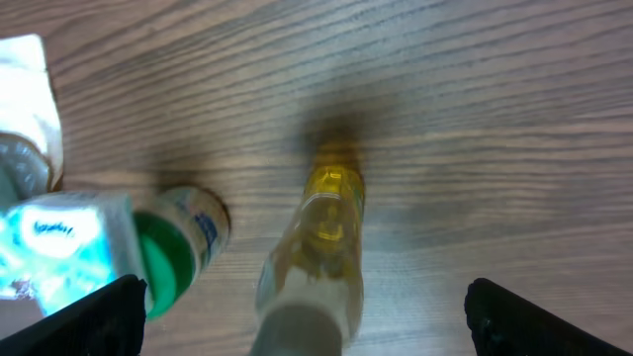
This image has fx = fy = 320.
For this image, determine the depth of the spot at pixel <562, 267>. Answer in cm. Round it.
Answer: The camera is 24 cm from the spot at pixel <562, 267>.
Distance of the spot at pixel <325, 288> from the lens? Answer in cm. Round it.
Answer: It's 12 cm away.
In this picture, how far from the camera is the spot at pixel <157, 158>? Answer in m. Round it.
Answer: Estimated at 0.26 m.
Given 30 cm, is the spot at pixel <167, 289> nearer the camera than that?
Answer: yes
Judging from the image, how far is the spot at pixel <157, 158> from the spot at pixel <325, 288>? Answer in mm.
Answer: They're about 204 mm apart.
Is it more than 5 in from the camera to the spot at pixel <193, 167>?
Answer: yes
